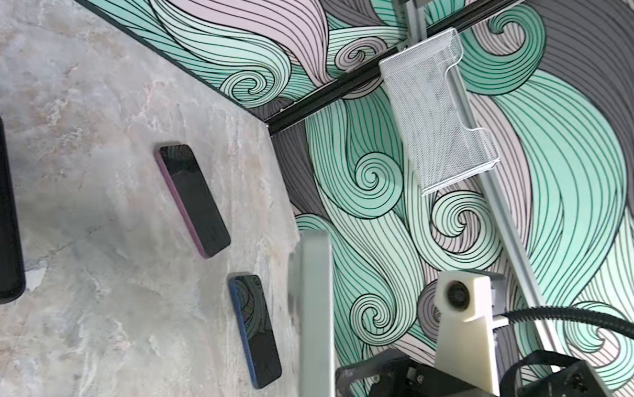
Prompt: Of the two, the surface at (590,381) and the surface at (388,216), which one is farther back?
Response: surface at (388,216)

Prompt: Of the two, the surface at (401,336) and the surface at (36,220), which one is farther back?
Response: surface at (401,336)

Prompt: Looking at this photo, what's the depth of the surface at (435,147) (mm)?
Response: 725

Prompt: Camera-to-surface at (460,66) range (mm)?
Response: 783

